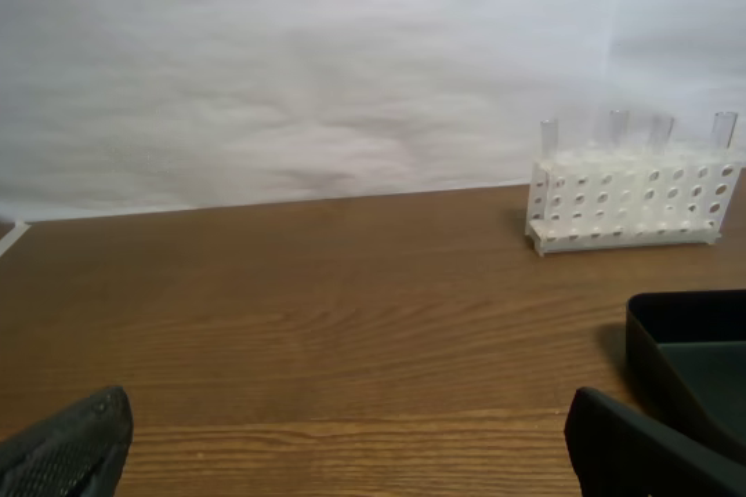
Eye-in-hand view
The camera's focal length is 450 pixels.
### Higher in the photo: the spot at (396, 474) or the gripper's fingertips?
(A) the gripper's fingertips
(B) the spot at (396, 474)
A

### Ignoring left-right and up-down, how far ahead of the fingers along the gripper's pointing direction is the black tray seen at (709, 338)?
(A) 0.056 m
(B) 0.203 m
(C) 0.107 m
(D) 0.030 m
B

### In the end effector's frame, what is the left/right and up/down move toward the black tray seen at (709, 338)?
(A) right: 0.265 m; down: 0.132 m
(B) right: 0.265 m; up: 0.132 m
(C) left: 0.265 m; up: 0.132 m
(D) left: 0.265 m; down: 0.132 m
A

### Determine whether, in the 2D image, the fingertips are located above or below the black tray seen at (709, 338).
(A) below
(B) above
A

